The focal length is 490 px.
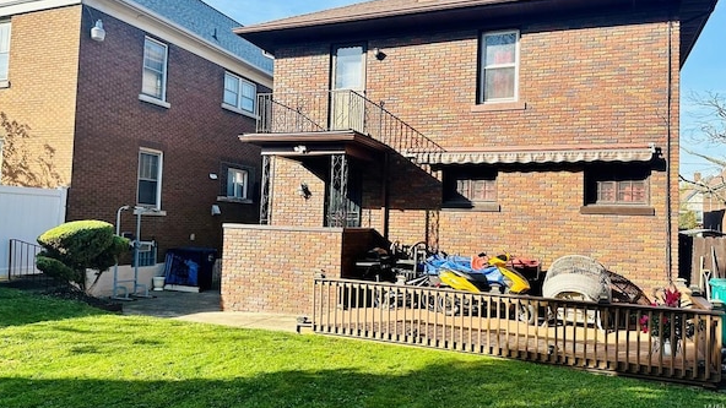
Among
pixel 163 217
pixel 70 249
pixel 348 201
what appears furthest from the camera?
pixel 163 217

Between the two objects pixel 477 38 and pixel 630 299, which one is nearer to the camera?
pixel 630 299

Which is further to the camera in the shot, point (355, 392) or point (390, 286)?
point (390, 286)

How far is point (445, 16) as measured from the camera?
10.5m

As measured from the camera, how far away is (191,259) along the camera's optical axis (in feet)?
44.4

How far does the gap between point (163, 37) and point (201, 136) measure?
10.5 ft

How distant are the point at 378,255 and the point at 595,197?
454 centimetres

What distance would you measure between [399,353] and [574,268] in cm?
383

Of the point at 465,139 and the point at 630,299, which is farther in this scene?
the point at 465,139

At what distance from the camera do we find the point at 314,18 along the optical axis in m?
11.5

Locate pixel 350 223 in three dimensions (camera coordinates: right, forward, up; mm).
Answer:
(-302, 11568, -465)

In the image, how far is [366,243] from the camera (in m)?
10.6

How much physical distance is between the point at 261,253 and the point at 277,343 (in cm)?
338

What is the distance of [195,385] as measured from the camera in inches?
205

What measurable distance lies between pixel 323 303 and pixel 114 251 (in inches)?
197

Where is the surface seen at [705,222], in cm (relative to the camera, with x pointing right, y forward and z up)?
(2006, 2809, -108)

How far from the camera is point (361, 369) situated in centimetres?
592

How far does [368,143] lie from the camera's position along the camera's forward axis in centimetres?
1030

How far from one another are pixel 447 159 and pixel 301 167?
376cm

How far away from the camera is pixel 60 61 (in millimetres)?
12128

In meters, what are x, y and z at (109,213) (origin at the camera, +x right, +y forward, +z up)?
(-6.52, 12.72, -0.25)

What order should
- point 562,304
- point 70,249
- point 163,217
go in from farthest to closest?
1. point 163,217
2. point 70,249
3. point 562,304

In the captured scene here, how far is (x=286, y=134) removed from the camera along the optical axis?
1025cm
